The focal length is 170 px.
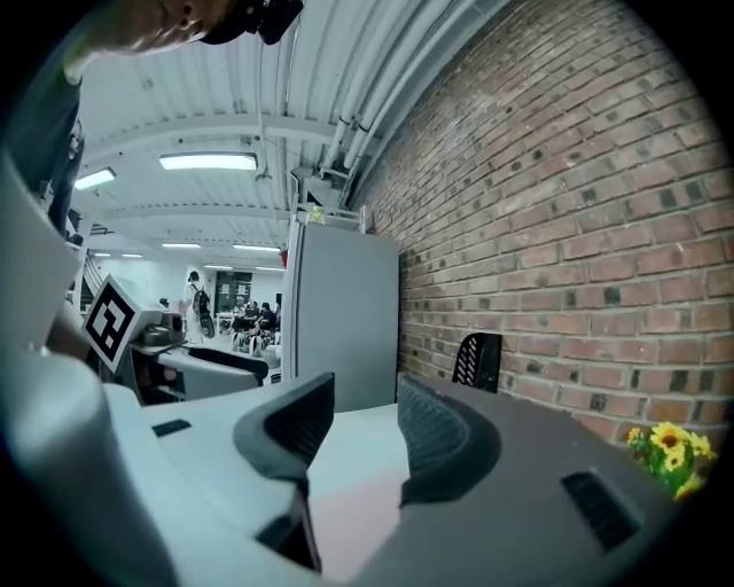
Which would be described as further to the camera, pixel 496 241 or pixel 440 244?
pixel 440 244

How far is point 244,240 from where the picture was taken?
12.059 ft

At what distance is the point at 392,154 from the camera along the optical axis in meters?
1.120

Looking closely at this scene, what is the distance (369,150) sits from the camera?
57.04 inches

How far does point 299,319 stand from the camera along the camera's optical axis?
2.248 feet

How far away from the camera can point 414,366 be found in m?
0.808

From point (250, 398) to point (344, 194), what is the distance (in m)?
2.229

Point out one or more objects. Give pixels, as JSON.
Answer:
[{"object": "holder", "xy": [478, 361]}, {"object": "folder", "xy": [357, 510]}]

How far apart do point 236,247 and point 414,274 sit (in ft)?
13.771

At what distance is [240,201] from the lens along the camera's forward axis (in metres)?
2.413

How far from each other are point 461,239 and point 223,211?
3731 mm

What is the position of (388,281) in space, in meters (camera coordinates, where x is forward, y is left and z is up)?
(0.854, -0.109, 0.051)

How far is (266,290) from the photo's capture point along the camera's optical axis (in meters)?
3.883

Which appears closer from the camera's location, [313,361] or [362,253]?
[313,361]

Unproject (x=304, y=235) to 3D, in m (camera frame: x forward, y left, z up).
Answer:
(0.714, 0.271, 0.246)

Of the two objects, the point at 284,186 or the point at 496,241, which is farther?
the point at 284,186

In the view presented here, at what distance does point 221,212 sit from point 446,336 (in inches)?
150.52

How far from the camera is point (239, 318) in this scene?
3510mm
